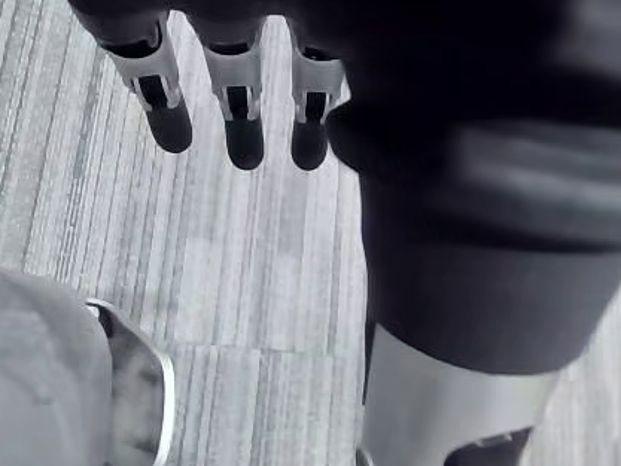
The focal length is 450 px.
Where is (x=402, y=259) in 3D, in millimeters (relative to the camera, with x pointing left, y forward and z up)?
(-14, 65, -4)

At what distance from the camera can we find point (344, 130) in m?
0.066

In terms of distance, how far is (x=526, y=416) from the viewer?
0.078 metres

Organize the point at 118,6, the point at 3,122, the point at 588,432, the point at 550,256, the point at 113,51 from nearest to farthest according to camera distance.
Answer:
1. the point at 550,256
2. the point at 118,6
3. the point at 113,51
4. the point at 3,122
5. the point at 588,432

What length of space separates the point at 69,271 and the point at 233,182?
17.5cm

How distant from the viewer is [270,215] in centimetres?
49.7

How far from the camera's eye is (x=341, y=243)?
0.531 metres

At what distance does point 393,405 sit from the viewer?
0.260 ft

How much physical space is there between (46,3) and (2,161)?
0.510 ft

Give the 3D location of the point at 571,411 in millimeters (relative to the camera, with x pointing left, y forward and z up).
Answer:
(-397, 674, -272)

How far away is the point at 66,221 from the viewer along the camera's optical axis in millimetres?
412

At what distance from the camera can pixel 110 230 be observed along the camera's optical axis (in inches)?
16.81

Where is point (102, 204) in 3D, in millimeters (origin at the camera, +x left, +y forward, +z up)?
(193, 426, 27)

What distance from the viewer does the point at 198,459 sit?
17.17 inches

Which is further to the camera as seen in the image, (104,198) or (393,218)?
(104,198)

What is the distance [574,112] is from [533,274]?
0.022 m

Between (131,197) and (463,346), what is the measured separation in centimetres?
42.2

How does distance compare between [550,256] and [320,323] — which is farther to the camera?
[320,323]

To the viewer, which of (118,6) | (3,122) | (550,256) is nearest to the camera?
(550,256)

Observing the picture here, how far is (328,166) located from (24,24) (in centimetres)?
32.2

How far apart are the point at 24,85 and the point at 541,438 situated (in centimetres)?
75.9

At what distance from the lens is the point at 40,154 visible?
1.343 feet

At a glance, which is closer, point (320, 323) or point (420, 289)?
point (420, 289)
